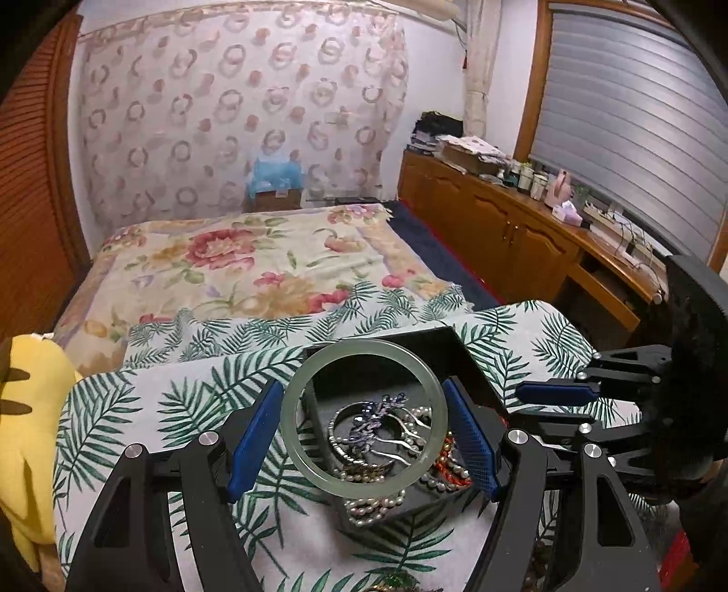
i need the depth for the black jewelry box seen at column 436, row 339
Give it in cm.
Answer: 23.4 cm
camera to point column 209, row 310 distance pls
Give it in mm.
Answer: 667 mm
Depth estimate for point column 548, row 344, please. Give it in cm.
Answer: 32.1 cm
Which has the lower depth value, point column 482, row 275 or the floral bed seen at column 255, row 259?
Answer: the floral bed seen at column 255, row 259
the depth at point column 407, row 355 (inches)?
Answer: 4.9 in
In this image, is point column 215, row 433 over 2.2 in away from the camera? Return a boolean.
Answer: true
